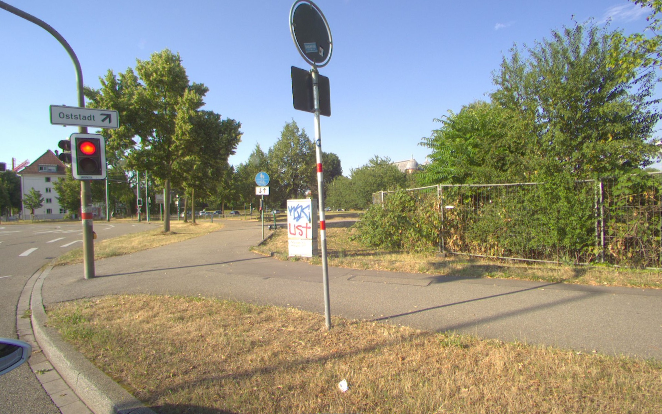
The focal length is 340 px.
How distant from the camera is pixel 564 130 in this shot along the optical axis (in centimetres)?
765

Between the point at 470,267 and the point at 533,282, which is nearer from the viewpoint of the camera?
the point at 533,282

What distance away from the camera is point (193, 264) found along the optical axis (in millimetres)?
9107

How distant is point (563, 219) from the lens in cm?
805

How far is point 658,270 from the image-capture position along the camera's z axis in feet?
21.6

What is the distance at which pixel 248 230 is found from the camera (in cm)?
1981

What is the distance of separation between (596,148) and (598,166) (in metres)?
0.82

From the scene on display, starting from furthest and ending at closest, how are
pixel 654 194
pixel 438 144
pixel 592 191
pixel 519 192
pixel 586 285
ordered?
pixel 438 144, pixel 519 192, pixel 592 191, pixel 654 194, pixel 586 285

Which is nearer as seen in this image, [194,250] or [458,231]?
[458,231]

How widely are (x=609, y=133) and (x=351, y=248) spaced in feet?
23.8

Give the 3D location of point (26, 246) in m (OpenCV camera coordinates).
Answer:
(-13.51, 1.39, 14.99)

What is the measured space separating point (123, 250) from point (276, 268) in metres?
7.45

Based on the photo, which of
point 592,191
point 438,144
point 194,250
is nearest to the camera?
point 592,191

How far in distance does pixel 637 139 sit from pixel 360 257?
6141mm

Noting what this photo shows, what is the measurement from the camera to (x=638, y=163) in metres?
6.78

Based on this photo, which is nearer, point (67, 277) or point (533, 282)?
point (533, 282)

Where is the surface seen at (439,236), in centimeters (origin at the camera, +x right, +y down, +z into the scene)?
(308, 63, 966)

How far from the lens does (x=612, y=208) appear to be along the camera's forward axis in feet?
23.8

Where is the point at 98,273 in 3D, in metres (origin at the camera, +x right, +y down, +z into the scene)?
(-5.70, 1.41, 8.28)

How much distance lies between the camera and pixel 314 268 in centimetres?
776

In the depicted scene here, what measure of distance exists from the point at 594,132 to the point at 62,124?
453 inches

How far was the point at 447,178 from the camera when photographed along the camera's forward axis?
11.0 m

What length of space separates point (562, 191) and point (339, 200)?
7128 centimetres
